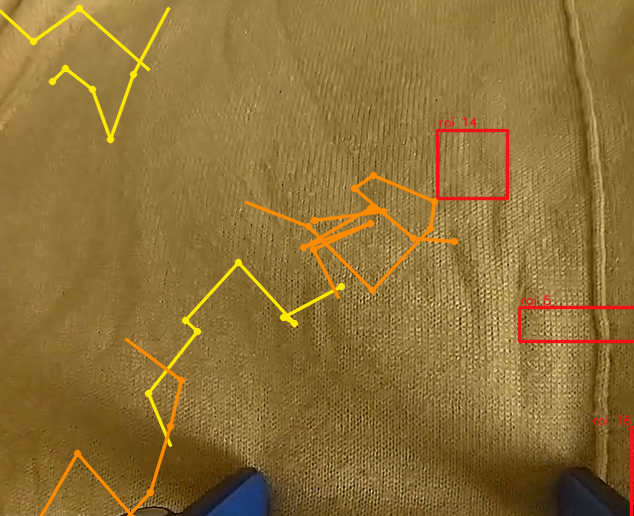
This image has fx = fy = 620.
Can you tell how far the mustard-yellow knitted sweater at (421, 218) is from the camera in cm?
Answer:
13.7
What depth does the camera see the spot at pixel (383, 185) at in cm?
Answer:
14.2
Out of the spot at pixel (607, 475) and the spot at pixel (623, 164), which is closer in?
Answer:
spot at pixel (607, 475)
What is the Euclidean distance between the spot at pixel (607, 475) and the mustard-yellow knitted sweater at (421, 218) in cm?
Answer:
7.0
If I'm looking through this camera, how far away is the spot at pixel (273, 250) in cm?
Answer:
14.1
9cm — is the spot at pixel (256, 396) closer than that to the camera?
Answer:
No
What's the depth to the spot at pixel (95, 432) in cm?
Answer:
13.5
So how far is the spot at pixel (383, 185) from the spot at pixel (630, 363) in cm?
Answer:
6.9
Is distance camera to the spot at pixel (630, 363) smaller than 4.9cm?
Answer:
No
